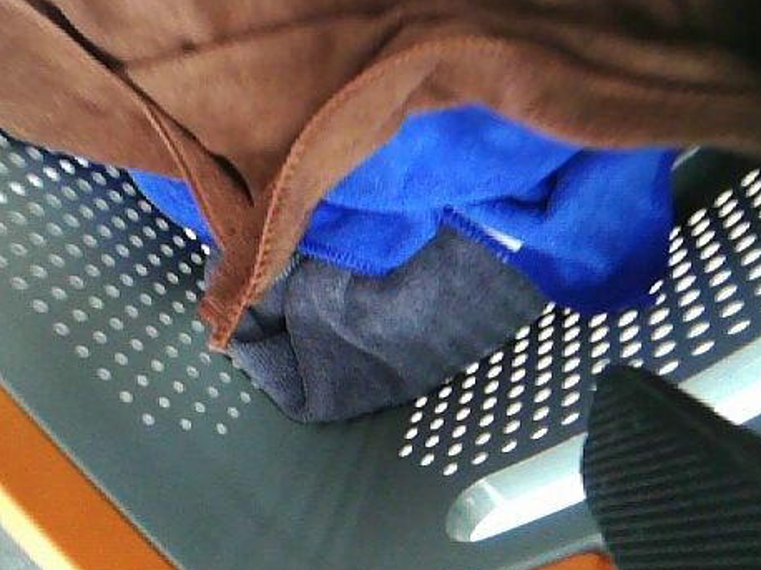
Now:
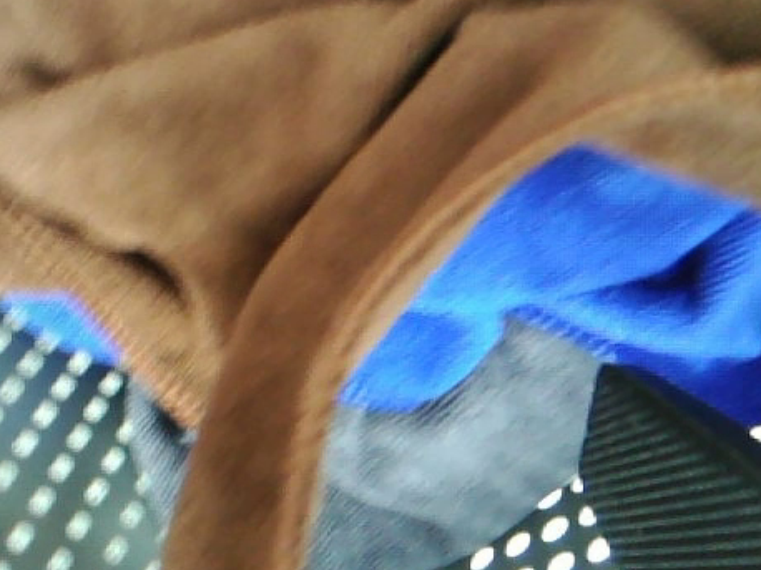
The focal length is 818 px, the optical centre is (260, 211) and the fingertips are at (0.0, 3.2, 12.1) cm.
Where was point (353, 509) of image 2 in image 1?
[338, 346]
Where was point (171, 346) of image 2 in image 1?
[235, 226]
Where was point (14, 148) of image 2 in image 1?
[165, 83]
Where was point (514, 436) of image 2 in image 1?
[443, 305]
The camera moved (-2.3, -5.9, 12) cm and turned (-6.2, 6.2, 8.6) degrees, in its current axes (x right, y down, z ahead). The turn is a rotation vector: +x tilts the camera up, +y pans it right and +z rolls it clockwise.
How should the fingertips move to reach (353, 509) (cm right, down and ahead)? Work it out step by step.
Same point in image 1: (338, 346)
Lens distortion: small
Without the rotation = (338, 346) rotated by (6.2, -6.2, -8.6) degrees = (262, 250)
Disparity in y = 250 - 509 = -259 px
Pixels from centre = 250 - 211 = 39 px
Depth = (focal length * move down - pixels from centre * move ahead) / disparity = (818 * (-5.9) - 39 * 12) / (-259) = (-4826.2 - 468) / (-259) = -5294.2 / (-259) = 20.4 cm
Right of the camera = (x - centre x) * depth / focal length = (353 - 260) * 20.4 / 818 = 2.3 cm
Down from the camera = (y - centre y) * depth / focal length = (509 - 211) * 20.4 / 818 = 7.4 cm
From the fingertips = (right, down, depth) - fingertips = (2.3, 7.4, 20.4) - (0.0, 3.2, 12.1) = (2.3, 4.2, 8.3) cm
Would the fingertips close on that exact spot? no
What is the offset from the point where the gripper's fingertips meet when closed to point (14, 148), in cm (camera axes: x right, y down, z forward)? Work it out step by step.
Same point in image 1: (165, 83)
Lens distortion: small
Without the rotation = (165, 83) rotated by (6.2, -6.2, -8.6) degrees = (45, 10)
Disparity in y = 10 - 148 = -138 px
Pixels from centre = 10 - 211 = -201 px
Depth = (focal length * move down - pixels from centre * move ahead) / disparity = (818 * (-5.9) - (-201) * 12) / (-138) = (-4826.2 - (-2412)) / (-138) = -2414.2 / (-138) = 17.5 cm
Right of the camera = (x - centre x) * depth / focal length = (14 - 260) * 17.5 / 818 = -5.3 cm
Down from the camera = (y - centre y) * depth / focal length = (148 - 211) * 17.5 / 818 = -1.3 cm
From the fingertips = (right, down, depth) - fingertips = (-5.3, -1.3, 17.5) - (0.0, 3.2, 12.1) = (-5.3, -4.5, 5.4) cm
Would the fingertips close on that exact spot? no
